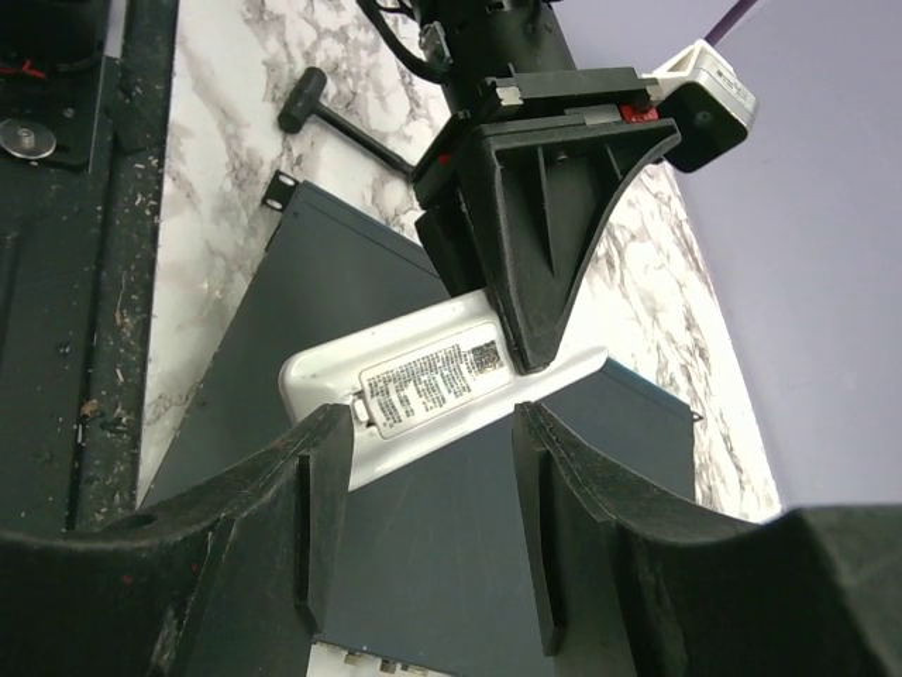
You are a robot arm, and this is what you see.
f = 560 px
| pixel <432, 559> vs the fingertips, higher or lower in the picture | lower |
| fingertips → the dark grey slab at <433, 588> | 24 centimeters |
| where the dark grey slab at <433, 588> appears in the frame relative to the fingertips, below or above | below |
